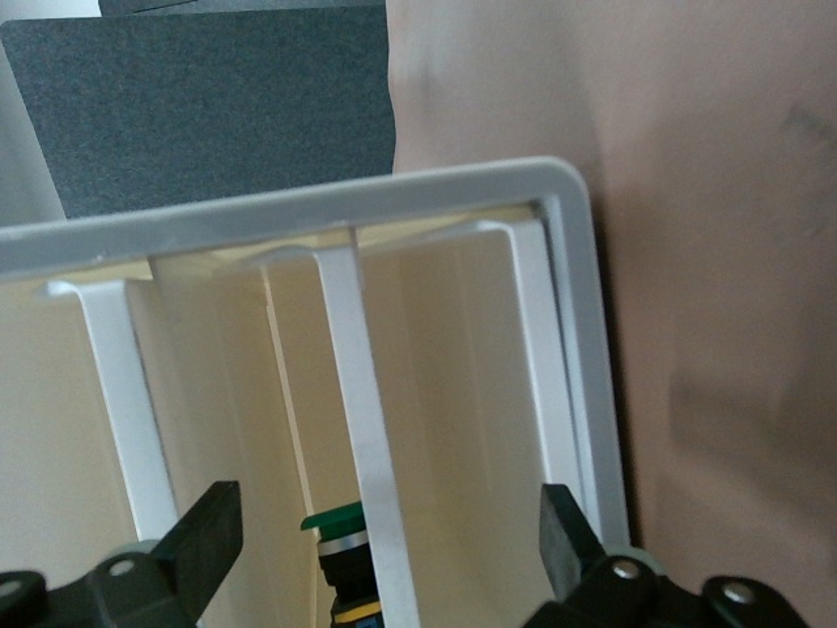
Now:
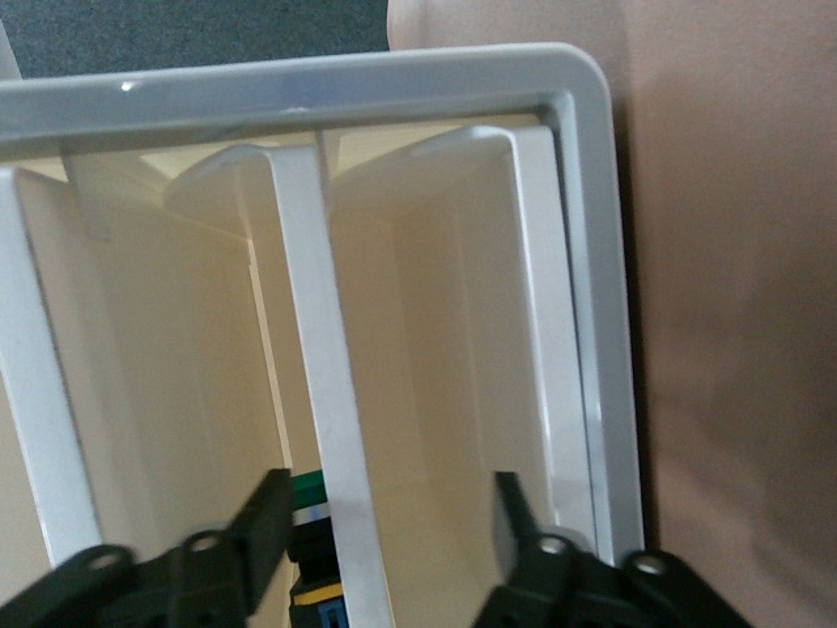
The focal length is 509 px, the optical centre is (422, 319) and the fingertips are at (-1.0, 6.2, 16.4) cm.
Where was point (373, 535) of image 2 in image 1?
[404, 557]
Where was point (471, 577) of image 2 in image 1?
[484, 591]
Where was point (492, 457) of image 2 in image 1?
[497, 475]
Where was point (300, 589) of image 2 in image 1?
[339, 609]
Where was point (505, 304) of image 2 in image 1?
[507, 353]
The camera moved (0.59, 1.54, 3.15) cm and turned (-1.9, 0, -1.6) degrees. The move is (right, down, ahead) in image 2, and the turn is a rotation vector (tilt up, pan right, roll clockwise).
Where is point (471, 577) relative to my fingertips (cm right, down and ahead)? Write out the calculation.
Match in image 1: (484, 591)
Lens distortion: small
Corrected for the turn = (484, 591) rotated by (1.9, 0, 1.6) degrees = (476, 571)
Disparity in y = 571 - 577 = -6 px, too small to triangulate
Depth: about 34.0 cm
Right of the camera: about 3.3 cm
Down from the camera: about 17.4 cm
From the fingertips = (right, down, depth) - fingertips = (3.3, 17.4, 34.0) - (-1.0, 6.2, 16.4) = (4.3, 11.2, 17.6) cm
Would the fingertips close on that exact spot? no
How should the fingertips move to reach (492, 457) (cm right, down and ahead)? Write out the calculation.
Match in image 1: (497, 475)
Lens distortion: small
Corrected for the turn = (497, 475) rotated by (1.9, 0, 1.6) degrees = (492, 459)
Disparity in y = 459 - 457 = 2 px, too small to triangulate
Depth: about 23.3 cm
Right of the camera = (x - centre x) * depth / focal length = (492 - 422) * 23.3 / 509 = 3.2 cm
Down from the camera = (y - centre y) * depth / focal length = (457 - 319) * 23.3 / 509 = 6.3 cm
From the fingertips = (right, down, depth) - fingertips = (3.2, 6.3, 23.3) - (-1.0, 6.2, 16.4) = (4.2, 0.1, 6.9) cm
Would the fingertips close on that exact spot? no
